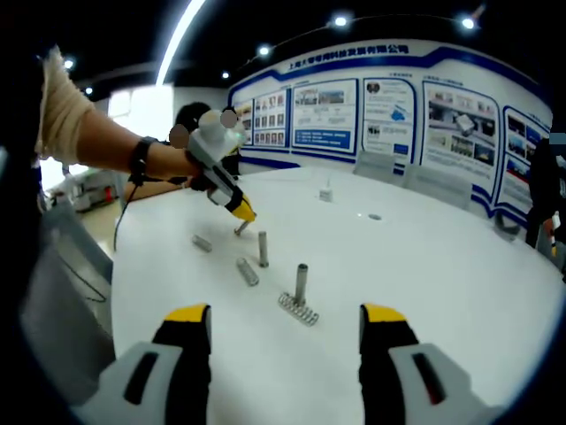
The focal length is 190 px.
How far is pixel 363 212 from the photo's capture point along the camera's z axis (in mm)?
498

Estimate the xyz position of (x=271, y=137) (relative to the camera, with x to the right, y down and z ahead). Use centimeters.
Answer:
(-27.3, -151.7, 323.2)

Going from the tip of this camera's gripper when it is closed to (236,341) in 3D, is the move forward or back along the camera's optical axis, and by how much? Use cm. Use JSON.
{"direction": "forward", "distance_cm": 3.3}

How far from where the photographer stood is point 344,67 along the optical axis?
1767mm

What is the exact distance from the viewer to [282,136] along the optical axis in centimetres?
301.6

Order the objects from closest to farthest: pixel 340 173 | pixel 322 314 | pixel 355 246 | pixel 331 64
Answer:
pixel 322 314
pixel 355 246
pixel 340 173
pixel 331 64

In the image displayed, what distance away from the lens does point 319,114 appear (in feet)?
7.63

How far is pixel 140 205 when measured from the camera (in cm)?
51.5

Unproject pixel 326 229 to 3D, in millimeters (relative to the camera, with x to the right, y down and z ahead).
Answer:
(90, 24, 398)

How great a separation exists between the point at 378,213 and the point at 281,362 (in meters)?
0.48

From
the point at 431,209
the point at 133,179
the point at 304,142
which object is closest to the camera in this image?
the point at 133,179

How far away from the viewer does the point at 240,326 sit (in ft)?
0.58

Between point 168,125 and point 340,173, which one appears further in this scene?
point 168,125

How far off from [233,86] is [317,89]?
2.86m

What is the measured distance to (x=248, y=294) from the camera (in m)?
0.22

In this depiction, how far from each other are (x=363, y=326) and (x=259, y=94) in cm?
402.5

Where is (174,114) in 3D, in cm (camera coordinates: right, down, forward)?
(-266.8, -250.7, 336.1)

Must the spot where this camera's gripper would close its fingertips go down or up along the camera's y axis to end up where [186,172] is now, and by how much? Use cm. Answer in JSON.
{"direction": "up", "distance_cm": 13.3}

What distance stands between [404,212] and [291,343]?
0.55 metres

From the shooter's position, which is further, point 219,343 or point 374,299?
point 374,299

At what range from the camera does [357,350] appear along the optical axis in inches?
5.79

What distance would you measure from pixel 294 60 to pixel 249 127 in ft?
5.82

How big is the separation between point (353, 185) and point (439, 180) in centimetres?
53.1

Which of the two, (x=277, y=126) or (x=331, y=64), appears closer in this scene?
(x=331, y=64)

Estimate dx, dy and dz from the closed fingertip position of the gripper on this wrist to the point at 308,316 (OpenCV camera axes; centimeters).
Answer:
(2.1, 4.8, 6.3)

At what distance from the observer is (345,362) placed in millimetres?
135

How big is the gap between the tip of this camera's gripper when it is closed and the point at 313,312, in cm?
8.2
